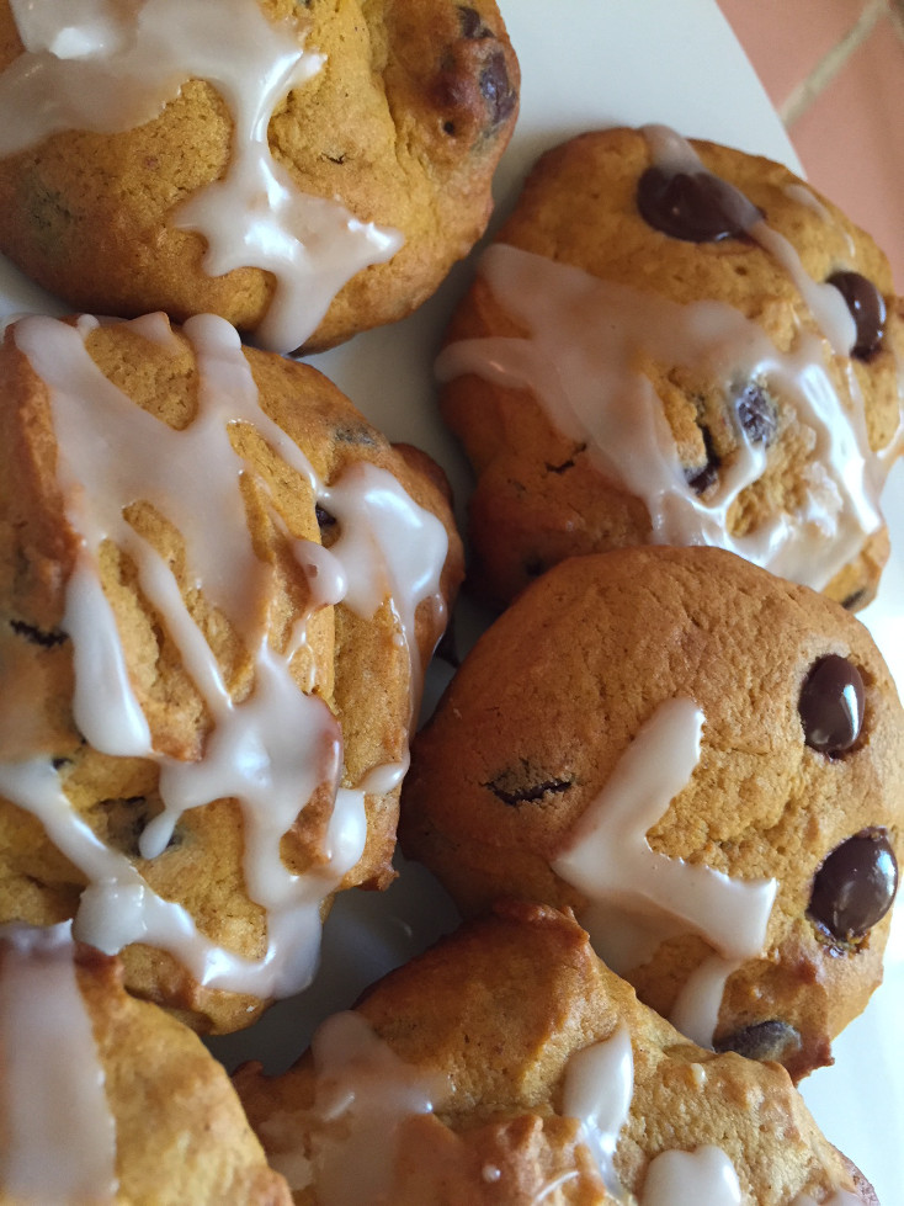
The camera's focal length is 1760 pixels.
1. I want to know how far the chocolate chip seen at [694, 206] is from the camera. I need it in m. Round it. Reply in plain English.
Depth: 0.17 m.
